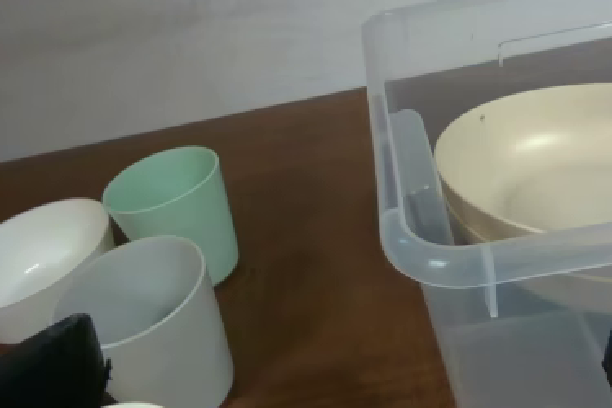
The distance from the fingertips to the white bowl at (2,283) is 41 cm.
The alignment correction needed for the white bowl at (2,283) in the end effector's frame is 27 cm to the left and 19 cm down.
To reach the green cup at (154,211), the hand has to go left.
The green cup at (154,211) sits 31 cm from the camera.
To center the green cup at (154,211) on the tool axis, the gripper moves 12 cm to the left and 10 cm down.
